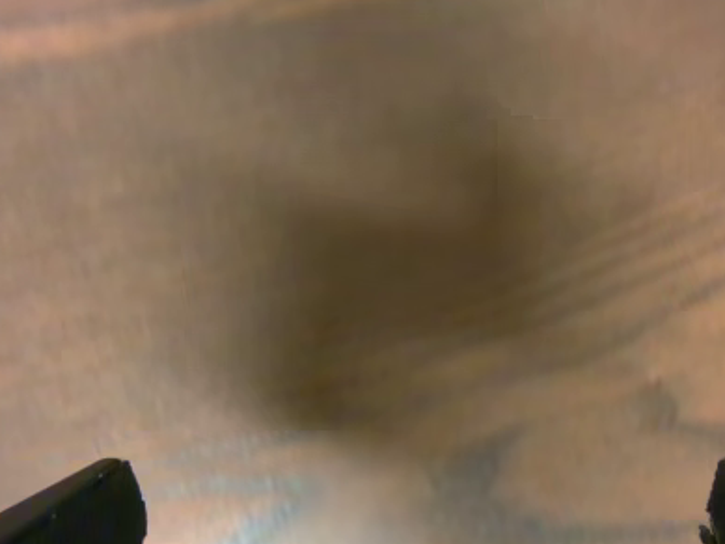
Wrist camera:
Depth comparison between the spot at x=217, y=444 and the spot at x=127, y=69: which is farther?
The spot at x=127, y=69.
I want to know how far the spot at x=66, y=388 is from the camera.
Approx. 21.1 centimetres.
how about the spot at x=656, y=161, is it farther than 10 centimetres from the camera
Write 1 for yes and 0 for no.
1
How far off is the spot at x=66, y=388 from the spot at x=239, y=185?
Approx. 9.2 centimetres.
